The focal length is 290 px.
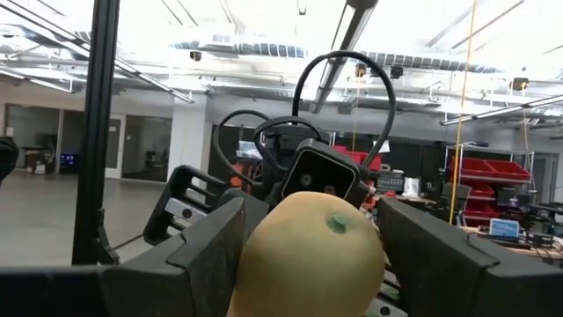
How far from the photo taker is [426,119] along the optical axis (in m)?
5.261

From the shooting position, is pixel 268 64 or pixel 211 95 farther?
pixel 211 95

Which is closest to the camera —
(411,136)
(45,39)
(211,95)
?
(45,39)

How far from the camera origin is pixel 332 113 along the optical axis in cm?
551.0

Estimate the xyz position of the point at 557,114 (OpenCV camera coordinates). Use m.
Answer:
(4.625, -0.758, 4.725)

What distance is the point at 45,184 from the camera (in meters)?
5.219

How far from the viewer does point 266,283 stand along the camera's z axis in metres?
0.082

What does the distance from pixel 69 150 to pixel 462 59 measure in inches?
273.48

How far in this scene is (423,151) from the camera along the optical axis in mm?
4950

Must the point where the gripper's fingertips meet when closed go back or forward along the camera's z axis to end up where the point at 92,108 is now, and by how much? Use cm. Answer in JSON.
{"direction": "forward", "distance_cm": 44.7}

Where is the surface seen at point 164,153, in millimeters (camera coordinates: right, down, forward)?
(-2382, -108, 5683)

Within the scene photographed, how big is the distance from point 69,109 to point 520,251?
701.0 cm

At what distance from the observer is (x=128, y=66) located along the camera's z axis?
4601 mm

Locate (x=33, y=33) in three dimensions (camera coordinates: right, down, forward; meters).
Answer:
(-3.525, -1.779, 3.957)

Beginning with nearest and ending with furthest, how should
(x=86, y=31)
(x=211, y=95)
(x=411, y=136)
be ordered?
(x=86, y=31) → (x=411, y=136) → (x=211, y=95)

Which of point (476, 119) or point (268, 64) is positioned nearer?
point (268, 64)

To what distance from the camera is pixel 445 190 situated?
13.822 feet

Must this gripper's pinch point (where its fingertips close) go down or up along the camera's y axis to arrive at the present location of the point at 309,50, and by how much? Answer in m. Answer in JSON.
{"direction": "up", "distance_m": 1.525}

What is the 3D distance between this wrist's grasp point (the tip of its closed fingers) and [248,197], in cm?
7.2

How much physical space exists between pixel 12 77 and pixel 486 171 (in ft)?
27.674

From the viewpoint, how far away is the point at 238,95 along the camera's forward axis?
5.528 metres

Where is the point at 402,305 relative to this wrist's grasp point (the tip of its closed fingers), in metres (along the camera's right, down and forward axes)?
(0.068, 0.078, 0.076)

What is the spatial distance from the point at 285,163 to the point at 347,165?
7.7 centimetres

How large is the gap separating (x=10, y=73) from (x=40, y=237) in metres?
3.455

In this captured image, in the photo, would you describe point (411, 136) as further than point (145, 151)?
No

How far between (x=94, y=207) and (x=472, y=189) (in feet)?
17.509

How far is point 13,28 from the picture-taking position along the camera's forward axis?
3905 mm
